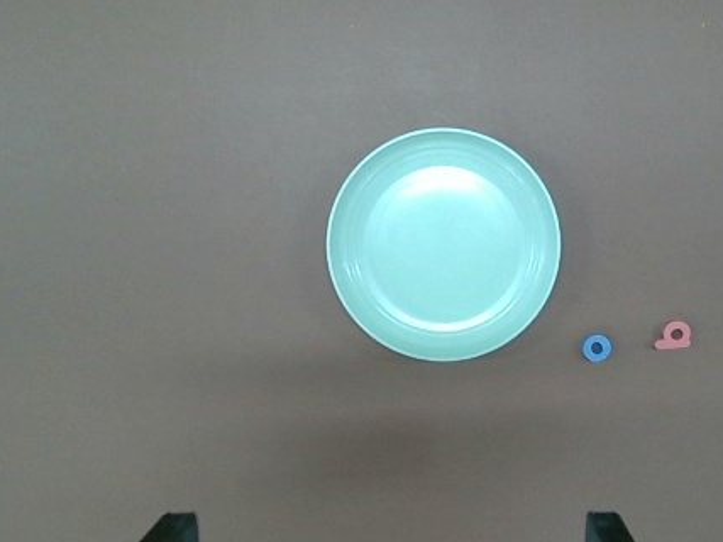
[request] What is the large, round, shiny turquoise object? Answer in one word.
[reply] Plate
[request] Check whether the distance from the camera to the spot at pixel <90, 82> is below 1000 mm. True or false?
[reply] True.
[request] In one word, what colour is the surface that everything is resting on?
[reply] Grey
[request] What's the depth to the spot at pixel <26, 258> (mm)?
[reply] ~608 mm.
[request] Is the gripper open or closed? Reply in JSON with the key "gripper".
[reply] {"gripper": "open"}
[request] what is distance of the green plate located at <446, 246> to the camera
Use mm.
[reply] ~570 mm.
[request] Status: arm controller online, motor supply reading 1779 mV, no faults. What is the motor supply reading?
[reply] The motor supply reading is 1779 mV.
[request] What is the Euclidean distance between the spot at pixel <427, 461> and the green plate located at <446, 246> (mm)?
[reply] ~197 mm.
